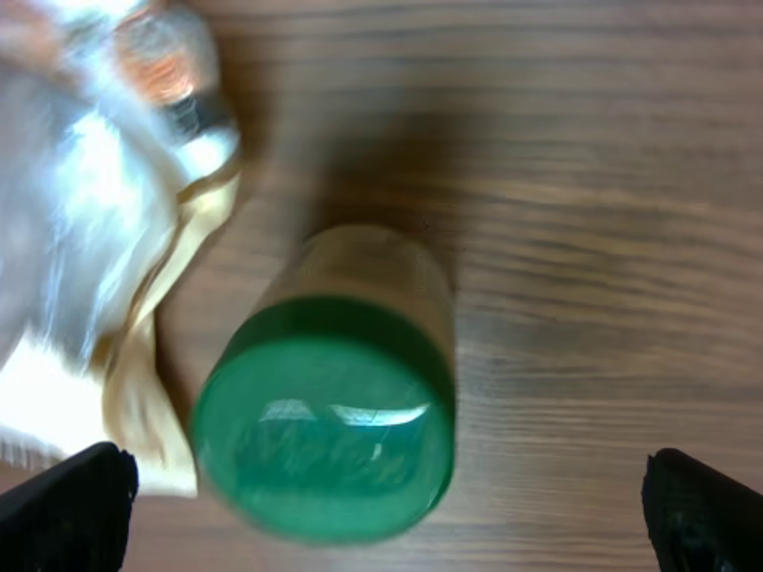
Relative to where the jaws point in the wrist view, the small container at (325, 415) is 0.1 inches up.
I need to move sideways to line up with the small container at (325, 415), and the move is 0.6 inches to the left.
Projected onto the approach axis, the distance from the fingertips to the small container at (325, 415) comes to 0.5 inches.
